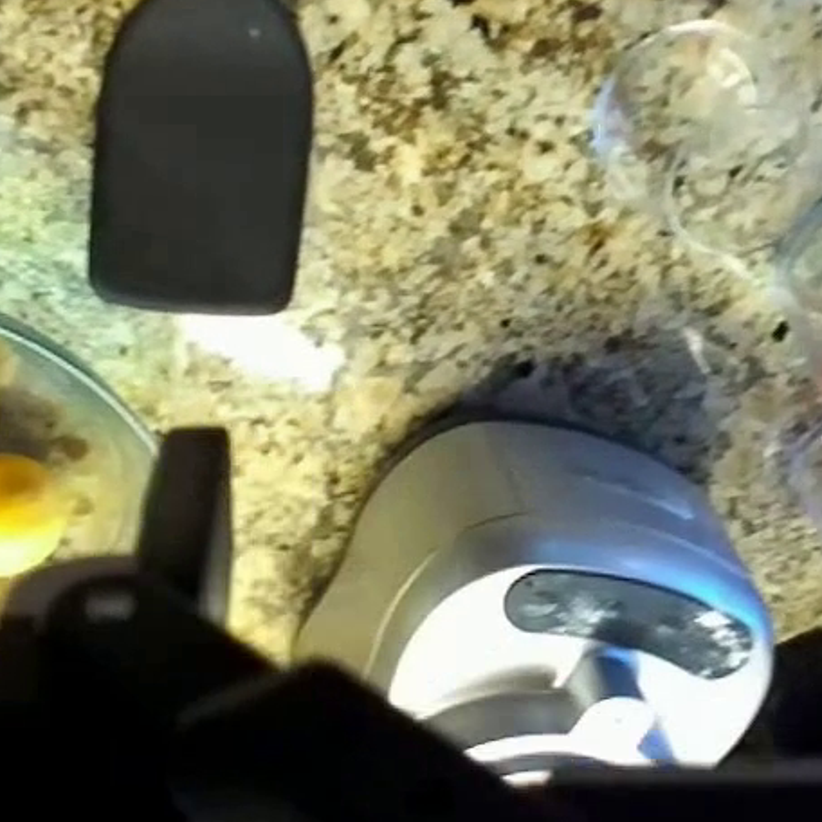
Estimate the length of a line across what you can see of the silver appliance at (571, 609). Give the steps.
True size ≈ 21.7 cm
Opposite edges: (362, 504), (761, 706)
Size in the image = √((761 - 362)² + (706 - 504)²) = 447 px
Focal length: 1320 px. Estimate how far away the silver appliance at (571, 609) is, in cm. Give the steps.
Depth = focal length · true size / size in the image = 1320 · 21.7 / 447 = 64.1 cm
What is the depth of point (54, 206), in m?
0.597
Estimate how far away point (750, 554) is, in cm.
76.5
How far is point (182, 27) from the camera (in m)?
0.555
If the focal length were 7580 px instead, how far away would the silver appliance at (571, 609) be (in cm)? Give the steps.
Depth = focal length · true size / size in the image = 7580 · 21.7 / 447 = 368.0 cm
